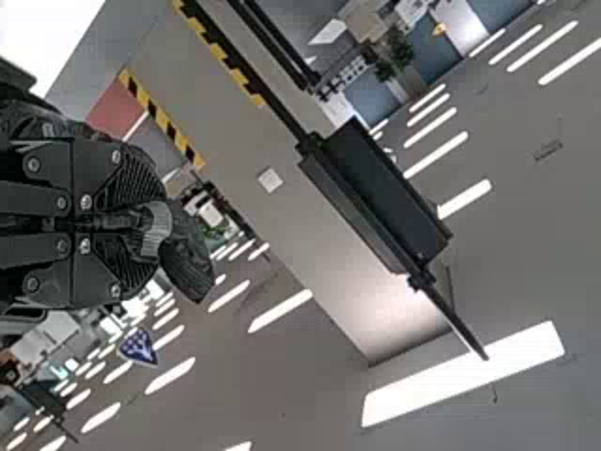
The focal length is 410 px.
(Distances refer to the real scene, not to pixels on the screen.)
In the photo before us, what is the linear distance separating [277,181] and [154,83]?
3.192ft

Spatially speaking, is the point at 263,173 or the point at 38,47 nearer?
the point at 38,47

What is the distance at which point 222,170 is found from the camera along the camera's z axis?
263.9 centimetres

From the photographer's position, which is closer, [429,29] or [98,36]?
[98,36]

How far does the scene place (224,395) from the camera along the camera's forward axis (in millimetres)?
4325

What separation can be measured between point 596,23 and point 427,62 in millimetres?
6279

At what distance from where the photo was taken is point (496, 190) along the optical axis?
13.015ft

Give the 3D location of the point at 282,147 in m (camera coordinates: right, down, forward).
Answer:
(-0.111, -0.480, 2.498)

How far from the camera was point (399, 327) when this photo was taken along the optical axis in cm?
282.5

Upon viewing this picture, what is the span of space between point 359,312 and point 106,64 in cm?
224.9

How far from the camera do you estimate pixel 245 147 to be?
2546mm

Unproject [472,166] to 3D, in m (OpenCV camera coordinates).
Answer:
(2.077, -0.718, 4.936)

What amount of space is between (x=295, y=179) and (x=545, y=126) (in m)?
3.35

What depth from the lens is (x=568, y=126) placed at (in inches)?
158.56

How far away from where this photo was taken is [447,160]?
5.75m

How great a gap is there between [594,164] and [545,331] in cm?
175.9

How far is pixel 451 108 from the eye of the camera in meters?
8.32

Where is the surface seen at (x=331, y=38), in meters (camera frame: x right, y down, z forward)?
(0.543, -3.297, 7.127)

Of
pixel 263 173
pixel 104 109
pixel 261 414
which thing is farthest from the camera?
pixel 261 414

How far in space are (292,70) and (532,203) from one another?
7.548 feet

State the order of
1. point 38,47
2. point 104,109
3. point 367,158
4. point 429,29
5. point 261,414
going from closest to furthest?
point 38,47 → point 367,158 → point 104,109 → point 261,414 → point 429,29

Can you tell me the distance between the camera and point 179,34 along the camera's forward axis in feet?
7.72

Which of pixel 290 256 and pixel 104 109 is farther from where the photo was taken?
pixel 104 109
